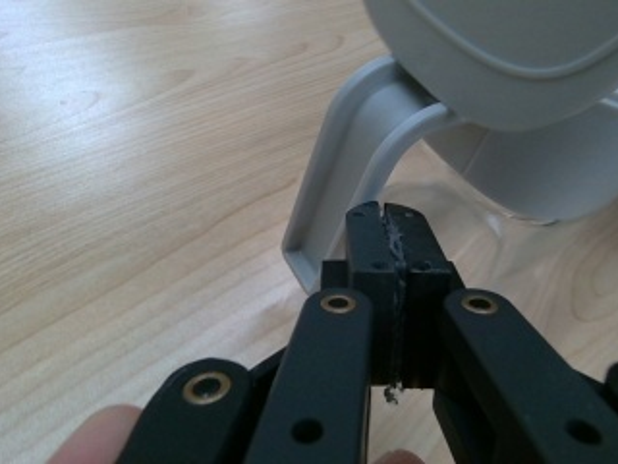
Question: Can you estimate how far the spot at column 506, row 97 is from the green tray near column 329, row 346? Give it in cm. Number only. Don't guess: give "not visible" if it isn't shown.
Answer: not visible

Question: What's the 3D distance the spot at column 352, row 202 to the white handle near column 356, row 157? Give it in cm. Number only. Don't guess: give "not visible" if it isn't shown.
Answer: 1.3

Question: Estimate how far from the lens the spot at column 31, row 20 is. Give it in cm. Number only.
Answer: 23.7

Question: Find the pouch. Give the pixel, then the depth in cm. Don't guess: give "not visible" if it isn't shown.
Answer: not visible

Question: Distance from camera to the spot at column 398, row 356: does it exceed 15 centimeters? Return a boolean.
Answer: false

